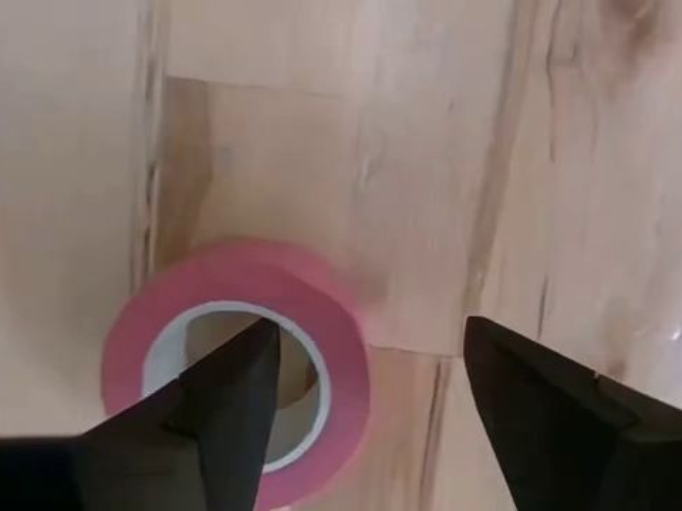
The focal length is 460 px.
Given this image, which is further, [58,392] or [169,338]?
[58,392]

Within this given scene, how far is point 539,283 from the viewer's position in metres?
0.124

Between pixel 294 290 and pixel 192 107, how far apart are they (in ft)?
0.175

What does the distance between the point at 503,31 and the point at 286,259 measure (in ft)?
0.248

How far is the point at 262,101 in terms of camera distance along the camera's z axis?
0.371 ft

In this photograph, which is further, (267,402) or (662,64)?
(662,64)

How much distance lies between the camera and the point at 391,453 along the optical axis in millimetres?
133

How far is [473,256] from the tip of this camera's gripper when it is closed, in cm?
3.4

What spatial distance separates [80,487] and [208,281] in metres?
0.065

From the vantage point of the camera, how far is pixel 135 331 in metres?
0.101

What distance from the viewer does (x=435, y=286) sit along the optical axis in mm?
123

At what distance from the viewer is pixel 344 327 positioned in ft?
0.330

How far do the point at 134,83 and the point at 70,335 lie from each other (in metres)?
0.070

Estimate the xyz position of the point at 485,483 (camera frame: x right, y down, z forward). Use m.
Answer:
(0.043, 0.067, 0.136)

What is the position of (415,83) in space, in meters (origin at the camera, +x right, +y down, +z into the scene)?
(0.018, -0.042, 0.113)

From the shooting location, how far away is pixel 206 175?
116mm

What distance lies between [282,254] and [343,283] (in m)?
0.021

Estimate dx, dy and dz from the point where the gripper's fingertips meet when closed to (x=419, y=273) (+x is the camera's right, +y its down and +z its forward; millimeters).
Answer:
(12, -14, 13)

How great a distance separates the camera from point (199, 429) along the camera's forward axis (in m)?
0.059

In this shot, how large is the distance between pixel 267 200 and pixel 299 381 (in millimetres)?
50

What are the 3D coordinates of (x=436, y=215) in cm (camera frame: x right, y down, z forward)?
(2.5, -1.0, 12.0)

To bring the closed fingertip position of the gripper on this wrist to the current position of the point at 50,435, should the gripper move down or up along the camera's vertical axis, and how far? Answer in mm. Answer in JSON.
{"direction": "down", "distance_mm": 34}

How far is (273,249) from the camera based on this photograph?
11.3cm

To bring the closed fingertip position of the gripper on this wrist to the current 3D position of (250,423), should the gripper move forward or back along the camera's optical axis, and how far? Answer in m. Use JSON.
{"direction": "back", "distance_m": 0.029}
